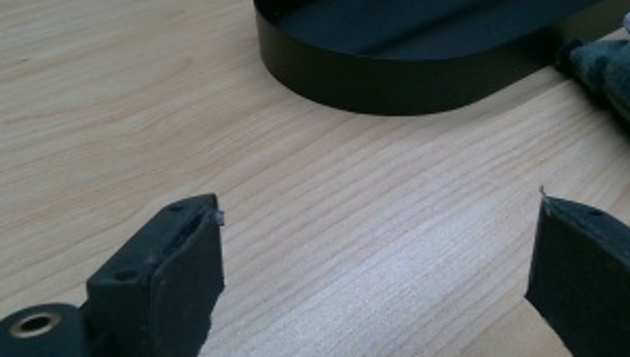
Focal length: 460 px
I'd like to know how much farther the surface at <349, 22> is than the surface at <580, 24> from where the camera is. 3.9 centimeters
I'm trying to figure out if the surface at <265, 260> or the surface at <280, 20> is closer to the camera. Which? the surface at <265, 260>
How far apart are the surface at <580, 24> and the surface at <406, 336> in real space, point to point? 20.9 centimeters
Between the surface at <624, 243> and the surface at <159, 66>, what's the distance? 24.6 centimeters
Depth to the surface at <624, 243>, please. 7.2 centimeters
